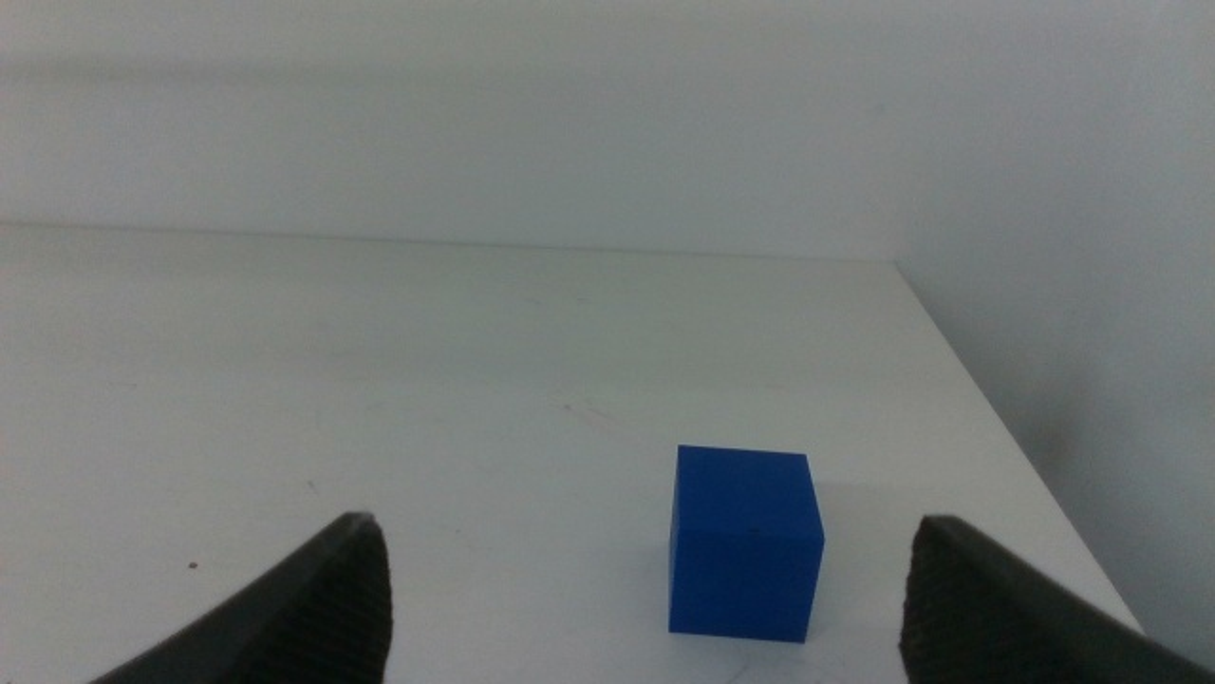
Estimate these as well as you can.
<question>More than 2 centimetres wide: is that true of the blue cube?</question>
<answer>Yes</answer>
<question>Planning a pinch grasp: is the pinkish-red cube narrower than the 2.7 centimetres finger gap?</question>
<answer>I can't spot any pinkish-red cube.</answer>
